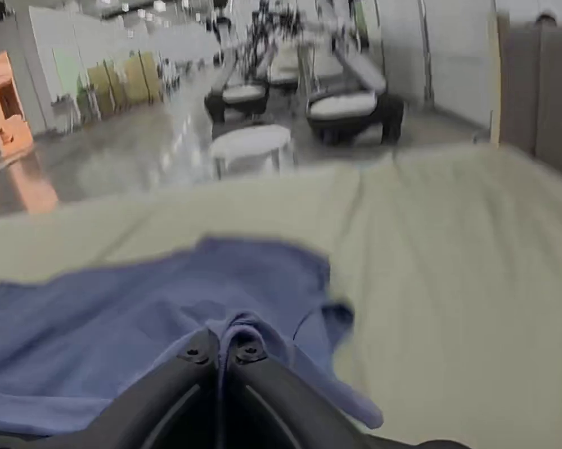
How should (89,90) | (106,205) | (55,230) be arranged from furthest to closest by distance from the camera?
(89,90)
(106,205)
(55,230)

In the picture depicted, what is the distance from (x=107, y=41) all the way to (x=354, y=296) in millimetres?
7825

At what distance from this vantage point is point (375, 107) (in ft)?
6.634

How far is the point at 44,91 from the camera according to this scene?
487.6 centimetres

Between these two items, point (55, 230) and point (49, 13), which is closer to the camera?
point (55, 230)

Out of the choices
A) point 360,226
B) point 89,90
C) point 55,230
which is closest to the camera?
point 360,226

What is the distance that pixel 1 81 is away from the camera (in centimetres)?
451.1

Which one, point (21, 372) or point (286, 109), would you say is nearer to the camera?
point (21, 372)

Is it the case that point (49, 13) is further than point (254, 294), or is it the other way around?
point (49, 13)

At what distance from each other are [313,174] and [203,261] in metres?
0.389

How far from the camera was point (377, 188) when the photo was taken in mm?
638

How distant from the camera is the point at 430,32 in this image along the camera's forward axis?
7.751 feet

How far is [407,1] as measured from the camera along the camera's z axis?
250.5 centimetres

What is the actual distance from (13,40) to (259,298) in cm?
759.3

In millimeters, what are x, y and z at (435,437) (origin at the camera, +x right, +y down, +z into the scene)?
(139, 181, 218)

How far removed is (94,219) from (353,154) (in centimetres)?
172.2

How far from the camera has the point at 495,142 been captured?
0.773m

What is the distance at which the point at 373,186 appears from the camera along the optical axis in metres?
0.650

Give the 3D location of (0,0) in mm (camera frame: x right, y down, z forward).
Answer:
(-5624, -4656, 3623)

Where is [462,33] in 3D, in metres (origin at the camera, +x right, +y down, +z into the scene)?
(1.488, -1.416, 1.962)

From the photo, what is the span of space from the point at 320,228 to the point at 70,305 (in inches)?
16.15

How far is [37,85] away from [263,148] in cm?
664.3

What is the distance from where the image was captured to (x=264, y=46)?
13.497 feet
